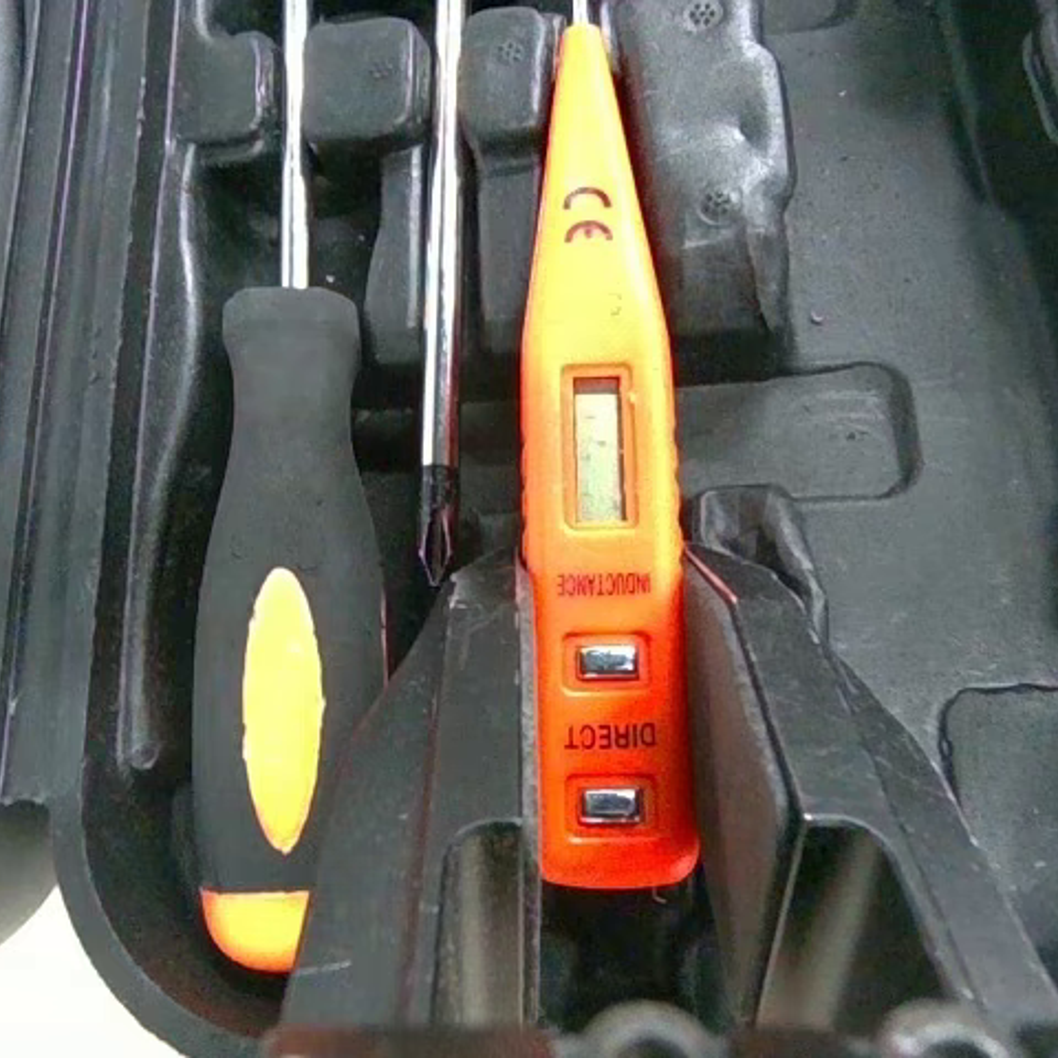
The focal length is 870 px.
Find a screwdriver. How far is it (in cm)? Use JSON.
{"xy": [605, 545], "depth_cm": 8.6}
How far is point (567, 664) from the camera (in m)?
0.085
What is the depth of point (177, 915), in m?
0.096
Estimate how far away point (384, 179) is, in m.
0.112
